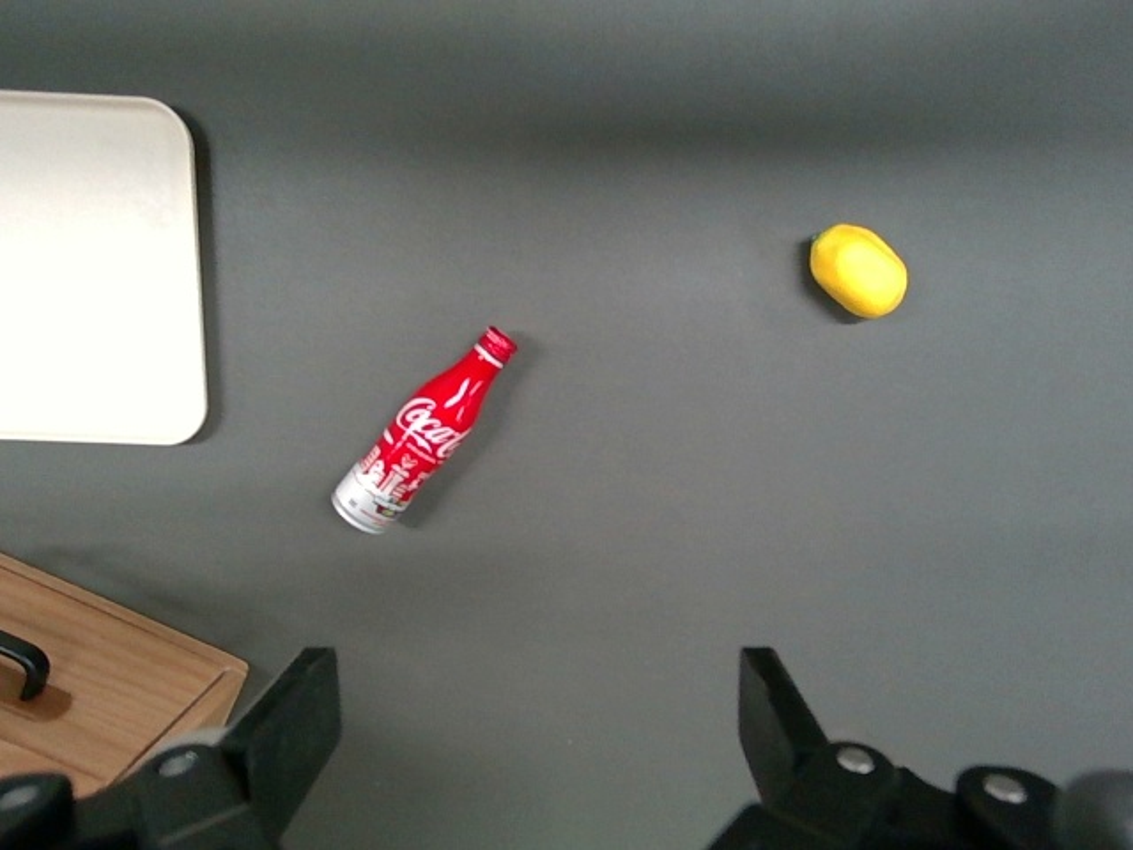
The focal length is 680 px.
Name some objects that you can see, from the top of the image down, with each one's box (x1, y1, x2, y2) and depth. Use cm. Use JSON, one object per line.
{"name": "white tray", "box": [0, 92, 207, 444], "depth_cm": 55.1}
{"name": "yellow lemon", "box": [809, 223, 908, 319], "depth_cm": 51.0}
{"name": "red coca-cola bottle", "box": [331, 328, 517, 533], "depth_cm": 52.9}
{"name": "wooden box", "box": [0, 554, 248, 795], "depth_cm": 52.1}

